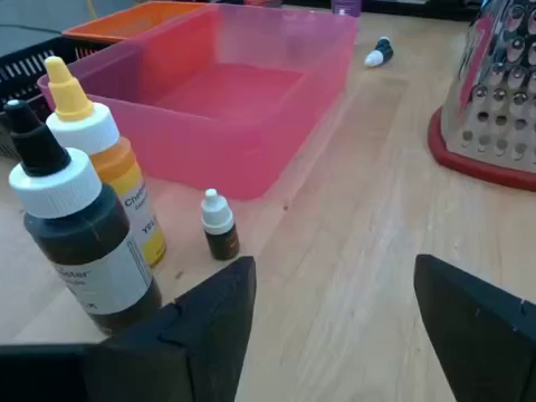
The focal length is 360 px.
(1) If a text caption were centered exactly between the tiny dropper bottle near [217, 227] and the yellow sauce bottle near [108, 168], on which side of the caption would the yellow sauce bottle near [108, 168] be: right or left?
A) right
B) left
Solution: B) left
(2) Moving from the tiny dropper bottle near [217, 227] to the yellow sauce bottle near [108, 168], does the horizontal pixel coordinate increase?
A) no
B) yes
Solution: A) no
